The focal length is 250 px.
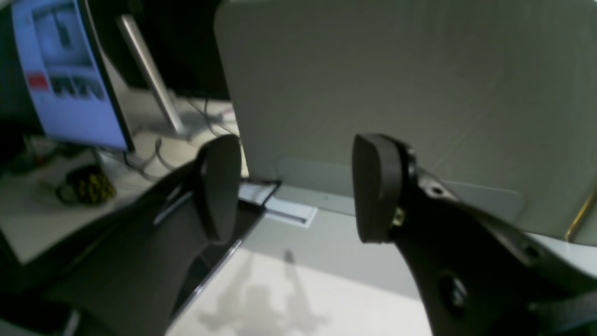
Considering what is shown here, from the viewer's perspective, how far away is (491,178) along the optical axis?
0.497 meters

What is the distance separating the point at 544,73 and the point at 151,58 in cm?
118.9

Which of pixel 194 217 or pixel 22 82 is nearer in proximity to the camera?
pixel 194 217

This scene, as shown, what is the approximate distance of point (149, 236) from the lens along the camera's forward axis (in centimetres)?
6.5

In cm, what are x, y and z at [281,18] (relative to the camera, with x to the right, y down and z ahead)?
(-4.0, -28.5, 47.2)

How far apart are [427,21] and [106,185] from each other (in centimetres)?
88.3

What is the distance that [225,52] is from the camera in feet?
1.830

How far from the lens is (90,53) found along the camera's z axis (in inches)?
21.75

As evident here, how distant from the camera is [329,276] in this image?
49.0 cm

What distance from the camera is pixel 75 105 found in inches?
25.28

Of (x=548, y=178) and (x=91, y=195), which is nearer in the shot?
(x=548, y=178)

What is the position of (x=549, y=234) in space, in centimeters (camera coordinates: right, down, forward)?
(50.7, 13.0, 51.4)

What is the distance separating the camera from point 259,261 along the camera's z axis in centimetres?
53.2

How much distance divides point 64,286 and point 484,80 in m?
0.524

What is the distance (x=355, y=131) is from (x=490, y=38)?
268mm

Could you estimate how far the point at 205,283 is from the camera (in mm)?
496

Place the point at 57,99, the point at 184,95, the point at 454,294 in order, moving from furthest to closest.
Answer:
the point at 184,95, the point at 57,99, the point at 454,294

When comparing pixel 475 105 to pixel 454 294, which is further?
pixel 475 105

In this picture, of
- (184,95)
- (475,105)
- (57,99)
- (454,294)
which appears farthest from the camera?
(184,95)

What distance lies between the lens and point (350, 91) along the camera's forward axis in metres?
0.503

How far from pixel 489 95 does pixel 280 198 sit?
1.643 feet

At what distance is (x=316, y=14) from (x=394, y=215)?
18.34 inches

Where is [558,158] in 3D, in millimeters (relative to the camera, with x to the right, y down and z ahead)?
(443, -22, 433)
